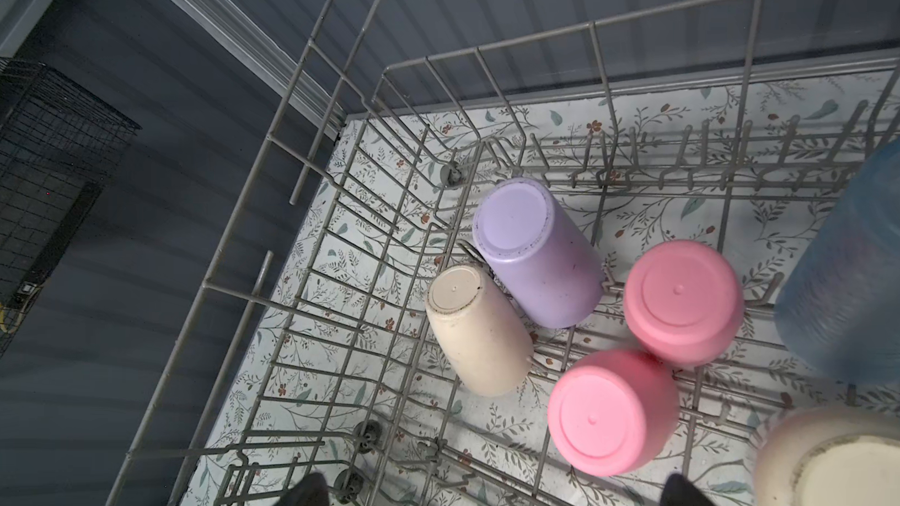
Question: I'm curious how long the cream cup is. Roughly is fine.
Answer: I'd put the cream cup at 12 cm.

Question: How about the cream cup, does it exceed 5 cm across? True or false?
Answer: True

